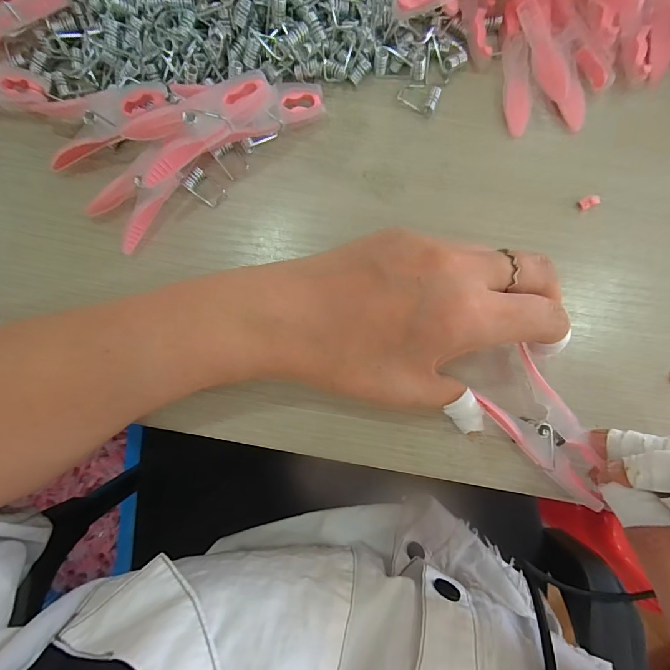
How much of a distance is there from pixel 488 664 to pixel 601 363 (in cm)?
16.1

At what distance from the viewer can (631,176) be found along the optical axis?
0.722 feet

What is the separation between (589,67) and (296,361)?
0.780ft

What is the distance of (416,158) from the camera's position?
22.3cm

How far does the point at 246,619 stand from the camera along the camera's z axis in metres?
0.163

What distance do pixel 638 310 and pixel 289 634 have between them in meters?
0.242

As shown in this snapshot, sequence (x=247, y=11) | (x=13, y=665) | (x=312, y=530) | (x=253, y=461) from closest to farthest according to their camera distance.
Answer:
(x=13, y=665), (x=247, y=11), (x=312, y=530), (x=253, y=461)

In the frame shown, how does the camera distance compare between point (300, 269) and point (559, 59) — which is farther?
point (559, 59)

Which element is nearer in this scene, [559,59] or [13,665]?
[13,665]

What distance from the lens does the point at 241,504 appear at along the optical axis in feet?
2.038

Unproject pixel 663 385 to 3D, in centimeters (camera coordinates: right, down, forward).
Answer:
(18.1, 2.8, 21.1)

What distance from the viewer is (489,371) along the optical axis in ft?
0.698

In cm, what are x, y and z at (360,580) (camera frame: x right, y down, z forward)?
(1.3, 12.7, 19.8)

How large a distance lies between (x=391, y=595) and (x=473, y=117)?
26.8cm

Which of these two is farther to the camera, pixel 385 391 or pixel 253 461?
pixel 253 461

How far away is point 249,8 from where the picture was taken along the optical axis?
20.9 cm

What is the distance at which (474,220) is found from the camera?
216mm

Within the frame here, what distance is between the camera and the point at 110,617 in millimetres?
164

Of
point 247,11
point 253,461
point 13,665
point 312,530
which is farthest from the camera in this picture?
point 253,461

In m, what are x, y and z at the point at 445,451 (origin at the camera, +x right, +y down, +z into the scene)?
(0.060, 0.064, 0.208)

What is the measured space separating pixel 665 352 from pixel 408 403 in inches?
6.25

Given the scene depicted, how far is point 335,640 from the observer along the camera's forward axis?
0.549 feet

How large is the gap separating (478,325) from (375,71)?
17.5cm
